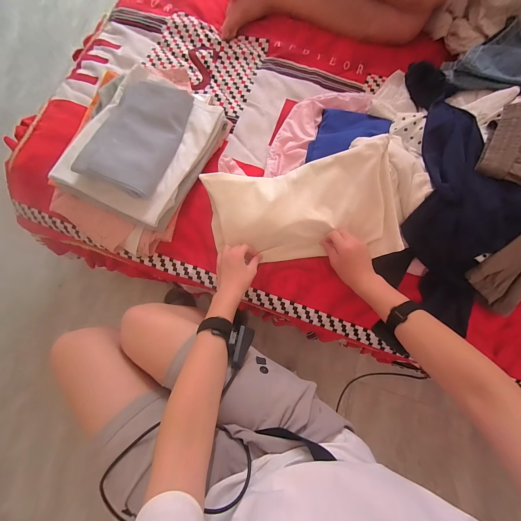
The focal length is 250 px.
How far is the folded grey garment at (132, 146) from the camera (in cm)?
52.4
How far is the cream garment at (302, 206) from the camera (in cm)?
54.2
